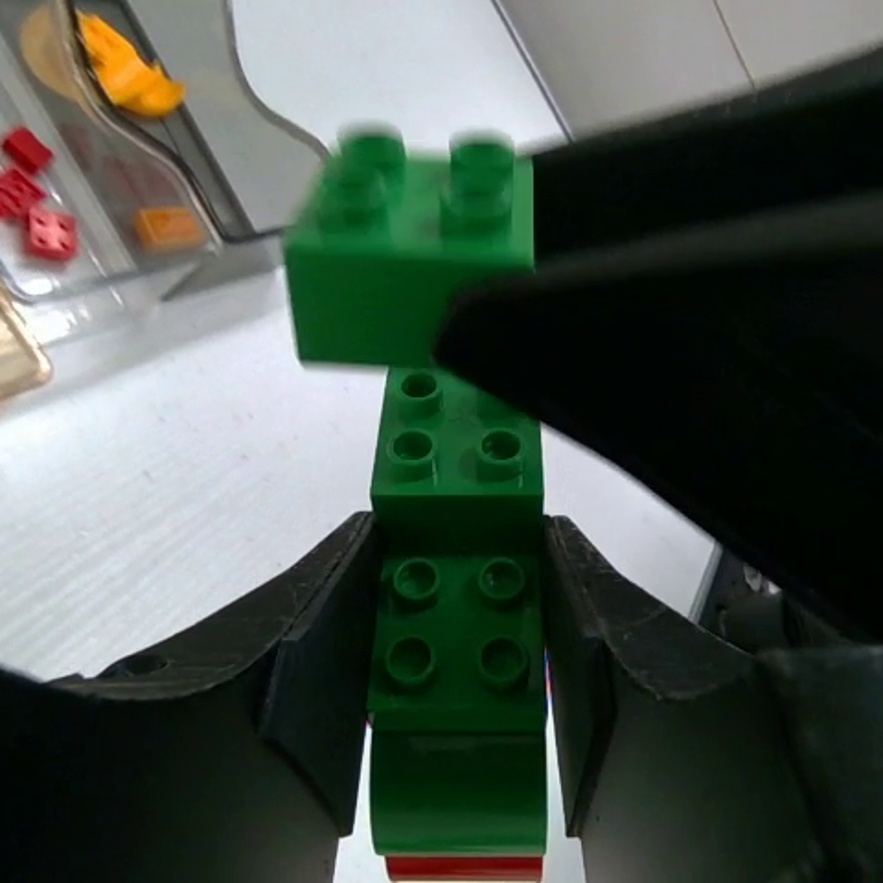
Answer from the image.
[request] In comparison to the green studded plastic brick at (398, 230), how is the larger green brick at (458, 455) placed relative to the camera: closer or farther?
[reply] farther
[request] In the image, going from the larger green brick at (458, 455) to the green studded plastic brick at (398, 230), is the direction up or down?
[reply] up
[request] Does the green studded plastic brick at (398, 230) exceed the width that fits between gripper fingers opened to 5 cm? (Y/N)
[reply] N
